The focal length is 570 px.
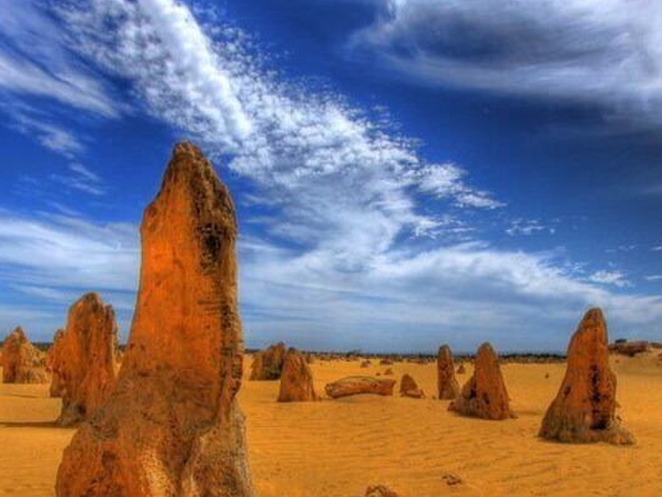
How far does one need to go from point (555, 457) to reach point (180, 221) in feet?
24.5

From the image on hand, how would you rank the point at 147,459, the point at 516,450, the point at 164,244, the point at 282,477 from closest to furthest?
1. the point at 147,459
2. the point at 164,244
3. the point at 282,477
4. the point at 516,450

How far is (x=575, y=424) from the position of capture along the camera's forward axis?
11.0 meters

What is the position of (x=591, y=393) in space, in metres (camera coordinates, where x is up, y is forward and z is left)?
(-2.98, 11.13, -5.36)

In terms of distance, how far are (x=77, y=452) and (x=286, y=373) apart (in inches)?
513

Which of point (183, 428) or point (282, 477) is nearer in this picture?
point (183, 428)

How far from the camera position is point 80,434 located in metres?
5.34

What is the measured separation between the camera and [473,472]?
28.1 ft

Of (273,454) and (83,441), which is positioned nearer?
(83,441)

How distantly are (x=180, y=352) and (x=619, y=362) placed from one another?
130ft

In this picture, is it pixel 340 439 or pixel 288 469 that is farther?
pixel 340 439

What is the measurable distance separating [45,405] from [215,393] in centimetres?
1335

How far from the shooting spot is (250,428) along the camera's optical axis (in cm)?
1312

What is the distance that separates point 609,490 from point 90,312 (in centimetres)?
1134

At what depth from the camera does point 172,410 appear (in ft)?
17.9

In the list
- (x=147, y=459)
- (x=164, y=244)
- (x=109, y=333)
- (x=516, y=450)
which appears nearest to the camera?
(x=147, y=459)

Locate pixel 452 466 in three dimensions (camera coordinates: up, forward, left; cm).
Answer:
(-361, 907, -201)

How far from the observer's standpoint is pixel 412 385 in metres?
20.8

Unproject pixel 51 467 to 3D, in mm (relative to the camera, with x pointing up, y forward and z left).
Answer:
(-3267, 8647, 4111)

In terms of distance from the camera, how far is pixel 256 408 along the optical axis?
1643 centimetres

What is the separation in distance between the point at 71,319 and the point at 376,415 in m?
7.86

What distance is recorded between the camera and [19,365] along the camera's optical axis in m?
23.8

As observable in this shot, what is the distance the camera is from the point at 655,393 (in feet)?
78.7
